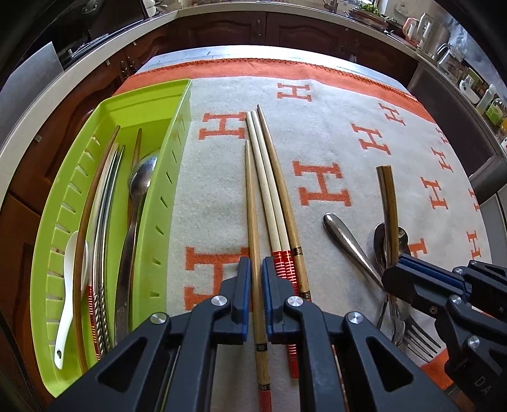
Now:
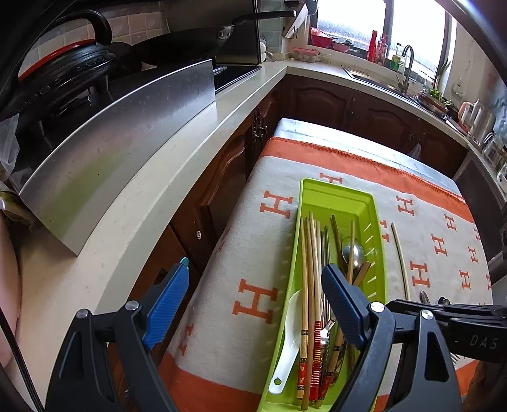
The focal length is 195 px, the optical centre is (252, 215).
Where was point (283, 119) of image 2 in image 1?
[153, 58]
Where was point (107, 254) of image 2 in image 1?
out of view
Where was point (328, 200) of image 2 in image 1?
[140, 112]
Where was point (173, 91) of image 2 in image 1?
out of view
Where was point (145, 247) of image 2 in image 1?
out of view
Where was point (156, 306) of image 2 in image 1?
on the gripper
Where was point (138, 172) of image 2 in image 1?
out of view
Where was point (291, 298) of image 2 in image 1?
[69, 247]
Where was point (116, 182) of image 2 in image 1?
out of view
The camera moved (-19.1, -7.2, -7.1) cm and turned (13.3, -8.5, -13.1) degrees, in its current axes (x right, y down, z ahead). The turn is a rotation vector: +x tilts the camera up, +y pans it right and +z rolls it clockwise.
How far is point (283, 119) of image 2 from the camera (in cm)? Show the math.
Match in image 1: (153, 58)
Lens distortion: too large to triangulate
Estimated depth ≈ 49.3 cm
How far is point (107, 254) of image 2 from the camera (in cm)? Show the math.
Match in image 1: out of view, so can't triangulate
Estimated depth ≈ 13.5 cm
